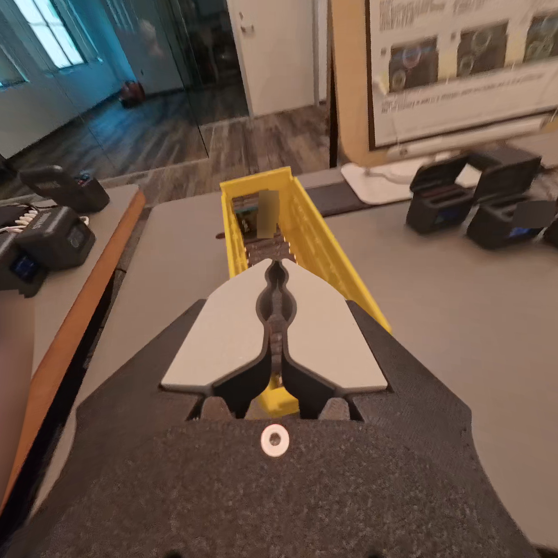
How far apart, point to point, are the yellow bin at column 314, row 238 and point column 241, row 399? (Unit: inches) No need to be exact.

Around 9 inches, point to point.

I need to know: is point column 319, row 258 nearer the camera than point column 218, row 55 is? Answer yes or no.

yes

Is the yellow bin at column 314, row 238 nearer to the camera than point column 241, row 399, or the other way round?

Going with point column 241, row 399.

how about point column 327, row 237, is it farther than 6 inches from the camera
Answer yes or no.

yes

please estimate depth for point column 130, row 57
(Unit: inches) No need to be exact.

181 inches from the camera.

how far away is point column 10, row 66 from the camera in this shot
(Unit: inches) No need to be exact.

It's 147 inches away.

Report the point-to-point distance between point column 341, row 28 and point column 218, row 55. (Unit: inches) No need to be exact.

212 inches or so.

I'd like to know the distance between point column 10, row 66 and point column 130, row 57. (Unit: inches) No need to be exact.

That's roughly 74 inches.

